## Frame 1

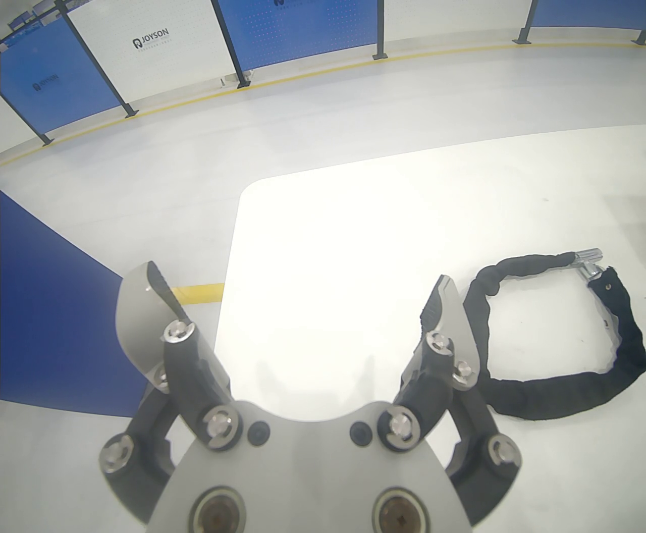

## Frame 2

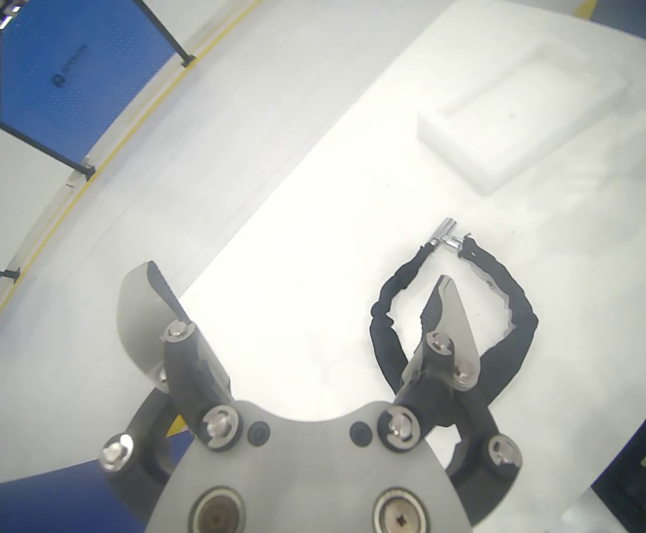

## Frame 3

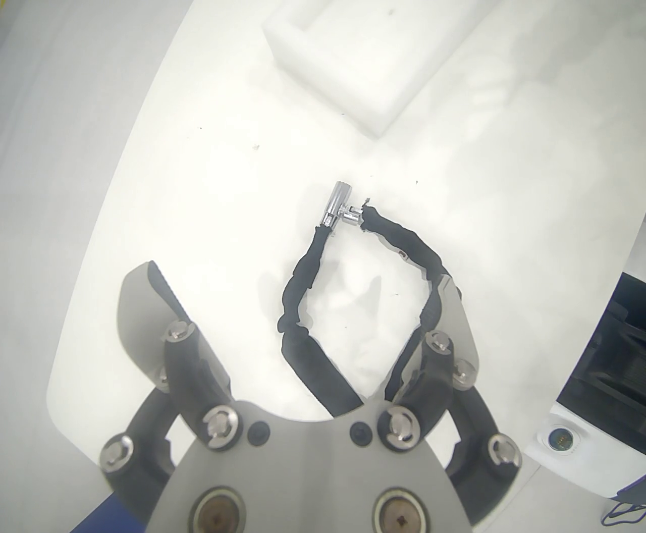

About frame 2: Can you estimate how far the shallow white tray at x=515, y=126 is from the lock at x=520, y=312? 0.28 meters
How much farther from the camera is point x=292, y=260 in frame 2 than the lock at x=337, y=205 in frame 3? 0.17 meters
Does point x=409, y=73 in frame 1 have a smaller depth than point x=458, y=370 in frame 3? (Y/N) N
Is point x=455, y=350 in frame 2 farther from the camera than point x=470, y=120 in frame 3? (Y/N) N
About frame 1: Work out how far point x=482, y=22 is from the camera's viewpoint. 2.22 meters
